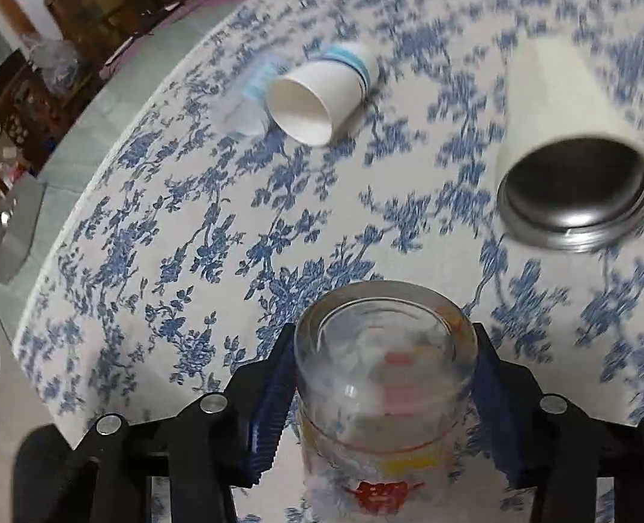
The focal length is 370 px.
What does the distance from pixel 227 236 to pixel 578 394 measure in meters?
0.269

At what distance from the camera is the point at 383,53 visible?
1.132ft

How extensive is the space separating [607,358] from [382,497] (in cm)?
14.2

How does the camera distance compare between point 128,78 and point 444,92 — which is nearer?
point 444,92

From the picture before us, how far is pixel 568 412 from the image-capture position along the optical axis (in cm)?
6.6

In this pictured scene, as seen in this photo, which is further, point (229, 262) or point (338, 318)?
point (229, 262)

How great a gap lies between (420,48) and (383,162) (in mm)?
167

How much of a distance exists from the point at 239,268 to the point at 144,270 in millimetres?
113

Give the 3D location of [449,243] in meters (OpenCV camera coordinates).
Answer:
(0.079, -0.011, 0.221)

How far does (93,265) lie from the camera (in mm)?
361

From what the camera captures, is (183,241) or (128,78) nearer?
(183,241)

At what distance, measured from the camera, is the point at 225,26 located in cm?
57.1

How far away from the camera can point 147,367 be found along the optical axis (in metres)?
0.267

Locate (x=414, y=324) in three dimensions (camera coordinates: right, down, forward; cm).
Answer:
(2.7, 1.9, 10.5)

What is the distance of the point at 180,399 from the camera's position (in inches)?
9.54

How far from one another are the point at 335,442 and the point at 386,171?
210mm

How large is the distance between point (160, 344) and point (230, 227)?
0.112 meters

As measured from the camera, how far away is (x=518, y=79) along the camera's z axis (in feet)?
0.595

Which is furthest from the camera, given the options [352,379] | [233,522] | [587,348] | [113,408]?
[113,408]

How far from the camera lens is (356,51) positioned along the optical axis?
11.08 inches

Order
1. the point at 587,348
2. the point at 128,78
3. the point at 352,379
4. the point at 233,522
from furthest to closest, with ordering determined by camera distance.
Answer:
1. the point at 128,78
2. the point at 587,348
3. the point at 352,379
4. the point at 233,522

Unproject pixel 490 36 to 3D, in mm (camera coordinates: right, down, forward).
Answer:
(167, -236, 304)

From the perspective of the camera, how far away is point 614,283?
0.541 feet
